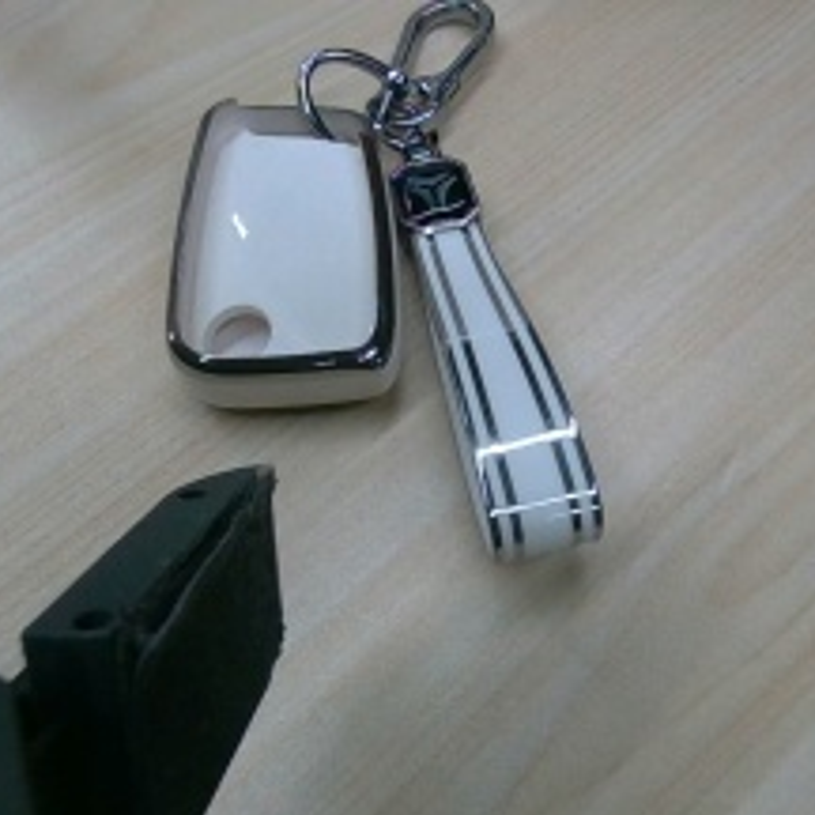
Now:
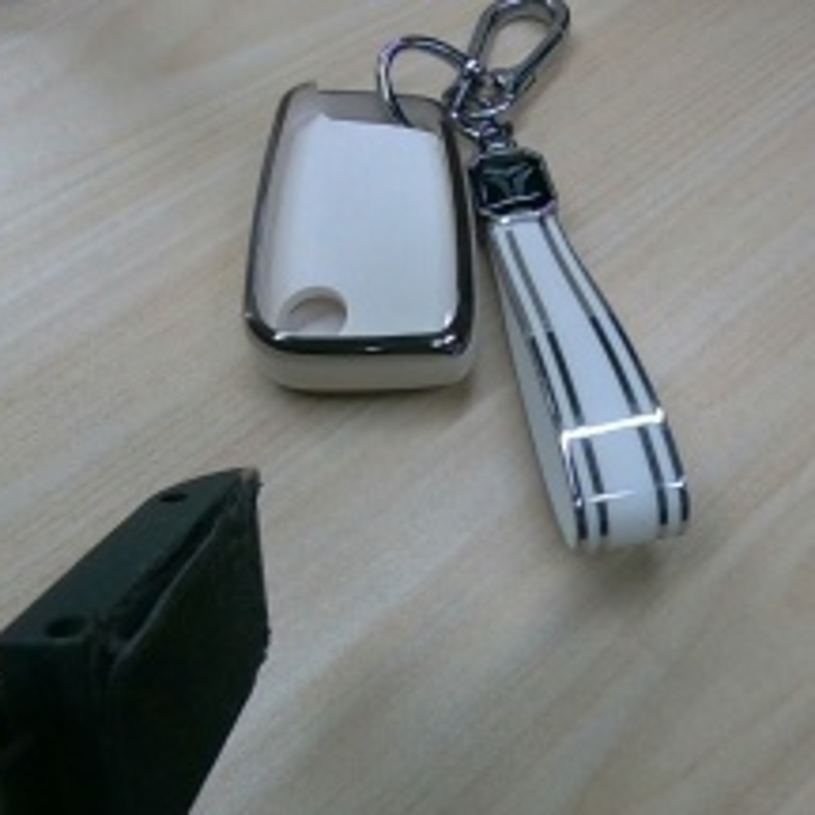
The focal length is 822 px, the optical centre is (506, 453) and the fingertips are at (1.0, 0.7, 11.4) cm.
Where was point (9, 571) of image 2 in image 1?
out of view
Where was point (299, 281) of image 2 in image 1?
[224, 300]
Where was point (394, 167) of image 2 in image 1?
[316, 182]
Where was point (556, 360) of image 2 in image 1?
[472, 375]
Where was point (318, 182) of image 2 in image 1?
[242, 200]
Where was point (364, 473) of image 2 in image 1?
[293, 488]
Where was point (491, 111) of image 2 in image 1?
[416, 119]
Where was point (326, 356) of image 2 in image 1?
[250, 376]
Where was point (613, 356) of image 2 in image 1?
[529, 369]
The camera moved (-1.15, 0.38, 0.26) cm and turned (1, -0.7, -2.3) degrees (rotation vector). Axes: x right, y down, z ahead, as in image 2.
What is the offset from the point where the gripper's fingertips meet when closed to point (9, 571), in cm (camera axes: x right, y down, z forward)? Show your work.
Match in image 1: out of view, so can't triangulate
Estimated depth ≈ 13.2 cm
Right of the camera = (x − centre x) × depth / focal length = (9 − 506) × 13.2 / 822 = -8.0 cm
Down from the camera = (y − centre y) × depth / focal length = (571 − 453) × 13.2 / 822 = 1.9 cm
From the fingertips = (right, down, depth) − fingertips = (-8.0, 1.9, 13.2) − (1.0, 0.7, 11.4) = (-9.0, 1.2, 1.8) cm
Between the fingers? no
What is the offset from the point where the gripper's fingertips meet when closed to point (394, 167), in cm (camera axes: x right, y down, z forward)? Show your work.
Match in image 1: (316, 182)
Lens distortion: small
Without the rotation = (316, 182) rotated by (-1, 0.7, 2.3) degrees = (338, 191)
Disparity in x = 338 − 394 = -56 px
Pixels from centre = 338 − 506 = -168 px
Depth = (focal length × move right − pixels from centre × move ahead) / disparity = (822 × (-1.15) − (-168) × 0.26) / (-56) = (-945.3 − (-43.68)) / (-56) = -901.62 / (-56) = 16.1 cm
Right of the camera = (x − centre x) × depth / focal length = (394 − 506) × 16.1 / 822 = -2.2 cm
Down from the camera = (y − centre y) × depth / focal length = (167 − 453) × 16.1 / 822 = -5.6 cm
From the fingertips = (right, down, depth) − fingertips = (-2.2, -5.6, 16.1) − (1.0, 0.7, 11.4) = (-3.2, -6.3, 4.7) cm
Between the fingers? no
